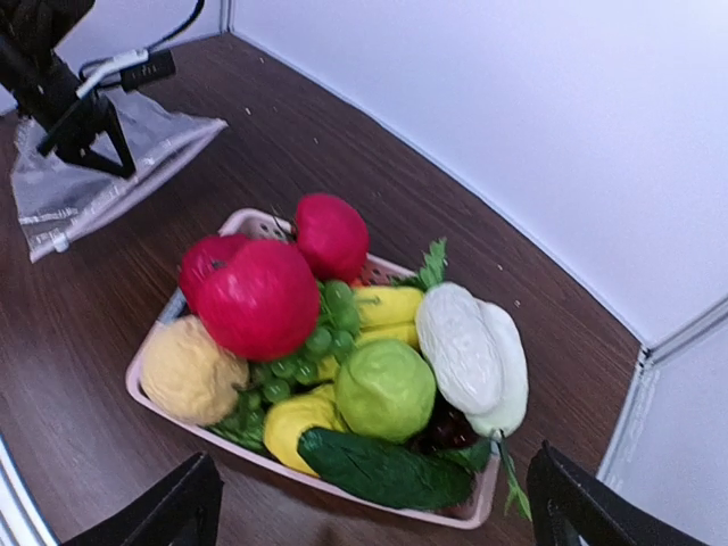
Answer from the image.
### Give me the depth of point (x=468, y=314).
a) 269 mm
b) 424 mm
a)

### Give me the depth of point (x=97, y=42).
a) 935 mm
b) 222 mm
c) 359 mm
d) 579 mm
d)

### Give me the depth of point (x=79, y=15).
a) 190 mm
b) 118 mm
a)

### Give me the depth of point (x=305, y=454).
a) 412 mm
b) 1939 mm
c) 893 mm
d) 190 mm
d)

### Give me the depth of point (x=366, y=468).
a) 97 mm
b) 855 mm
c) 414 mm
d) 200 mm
d)

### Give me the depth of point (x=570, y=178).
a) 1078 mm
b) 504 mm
b)

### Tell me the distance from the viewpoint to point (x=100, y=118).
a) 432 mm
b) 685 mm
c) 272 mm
c)

